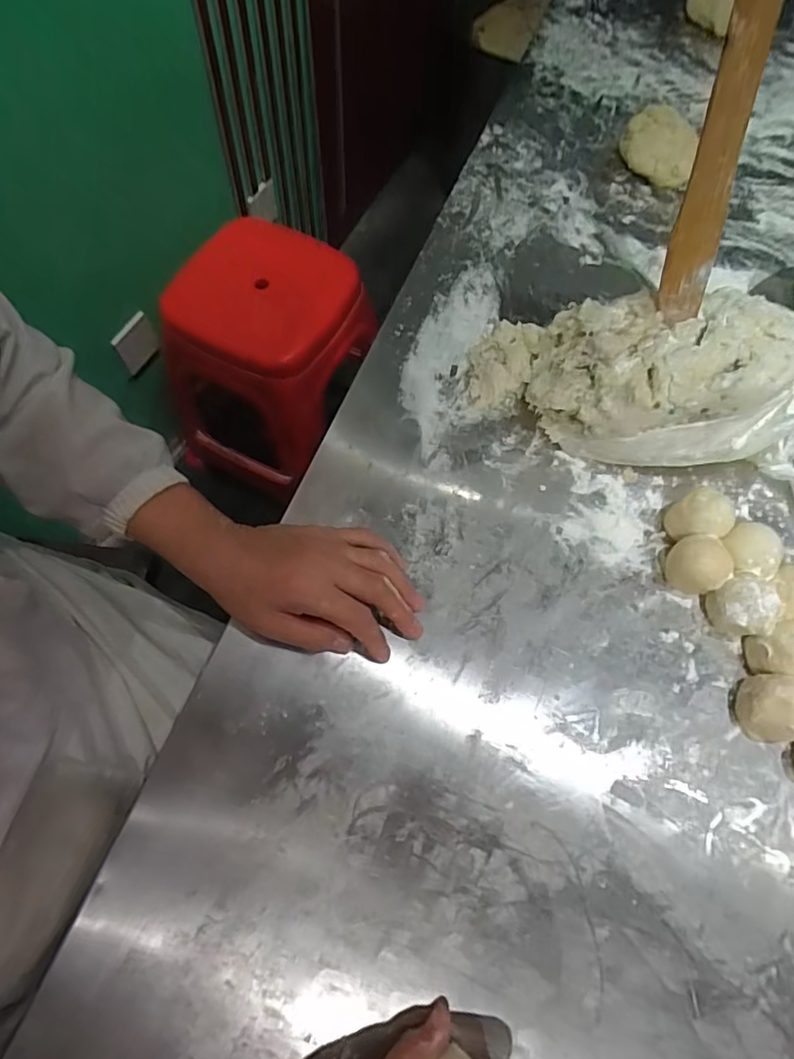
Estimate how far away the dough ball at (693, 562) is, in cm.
43.7
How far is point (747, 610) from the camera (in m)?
0.404
